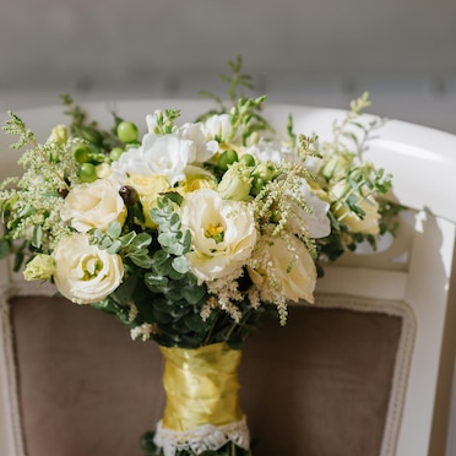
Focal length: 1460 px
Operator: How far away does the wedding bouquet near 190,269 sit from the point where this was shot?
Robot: 102.3 cm.
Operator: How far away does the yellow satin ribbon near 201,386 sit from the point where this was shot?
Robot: 115.6 cm.
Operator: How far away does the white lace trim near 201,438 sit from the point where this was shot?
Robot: 115.5 cm.
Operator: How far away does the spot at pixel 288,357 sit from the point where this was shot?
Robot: 123.2 cm.
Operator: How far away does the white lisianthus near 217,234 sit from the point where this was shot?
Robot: 102.4 cm.
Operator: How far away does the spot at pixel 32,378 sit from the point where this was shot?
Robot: 125.3 cm.
